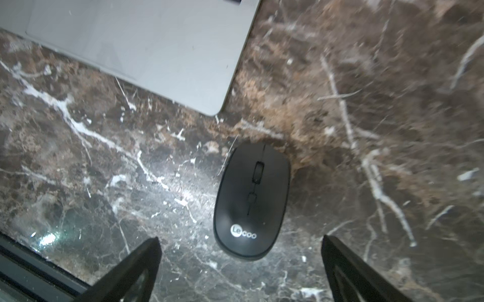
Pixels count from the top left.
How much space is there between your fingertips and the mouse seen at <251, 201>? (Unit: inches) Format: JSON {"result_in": 1.7}
